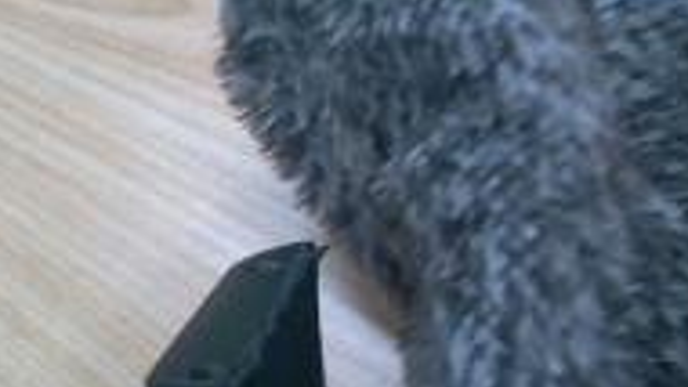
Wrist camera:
distance between the grey fuzzy cloth at (508,291) and point (537,298) (cm):
0.3
line length point (77,341) to point (99,182) (cm):
3.4
line length point (334,153) to point (313,316) (cm):
2.4
point (537,298) camera distance (cm):
7.7
depth gap point (153,95) vs point (280,381) (cm):
9.5
